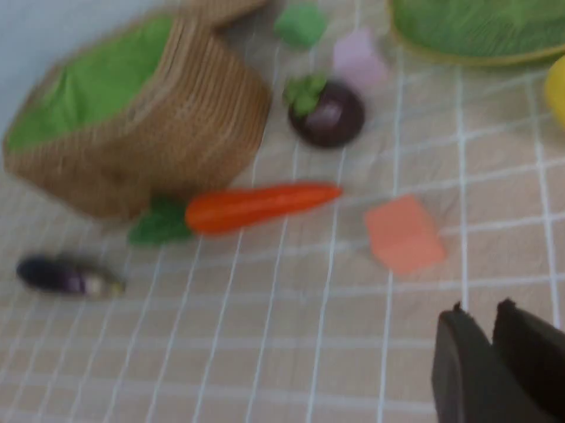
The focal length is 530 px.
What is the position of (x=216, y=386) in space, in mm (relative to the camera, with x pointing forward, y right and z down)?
(398, -49, 132)

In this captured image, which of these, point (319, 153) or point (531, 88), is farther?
point (319, 153)

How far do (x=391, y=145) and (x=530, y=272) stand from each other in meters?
0.154

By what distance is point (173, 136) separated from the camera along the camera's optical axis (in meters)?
0.455

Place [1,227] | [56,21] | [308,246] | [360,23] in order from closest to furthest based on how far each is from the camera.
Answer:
[308,246] < [360,23] < [1,227] < [56,21]

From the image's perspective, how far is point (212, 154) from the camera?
0.485 metres

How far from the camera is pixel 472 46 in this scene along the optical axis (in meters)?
0.425

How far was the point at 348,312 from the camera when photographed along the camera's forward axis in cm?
36.5

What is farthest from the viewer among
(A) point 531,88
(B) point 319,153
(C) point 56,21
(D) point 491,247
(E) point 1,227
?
(C) point 56,21

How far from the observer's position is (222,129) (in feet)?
1.593

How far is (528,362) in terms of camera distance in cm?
10.4

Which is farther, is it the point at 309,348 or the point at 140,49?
the point at 140,49

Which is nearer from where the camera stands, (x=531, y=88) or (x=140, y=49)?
(x=531, y=88)

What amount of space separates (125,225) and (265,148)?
190 millimetres

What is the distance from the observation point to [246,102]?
52.1 centimetres

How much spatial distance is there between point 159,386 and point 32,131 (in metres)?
0.316

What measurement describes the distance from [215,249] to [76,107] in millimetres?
253

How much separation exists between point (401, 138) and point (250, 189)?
0.149 metres

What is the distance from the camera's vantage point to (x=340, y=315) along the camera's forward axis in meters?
0.368

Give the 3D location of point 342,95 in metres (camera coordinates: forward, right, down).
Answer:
(0.428, 0.048, -0.093)

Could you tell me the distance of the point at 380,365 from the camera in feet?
1.091

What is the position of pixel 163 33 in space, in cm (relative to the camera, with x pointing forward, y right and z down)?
(51.3, -11.4, -17.1)

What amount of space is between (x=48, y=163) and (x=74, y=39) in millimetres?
615
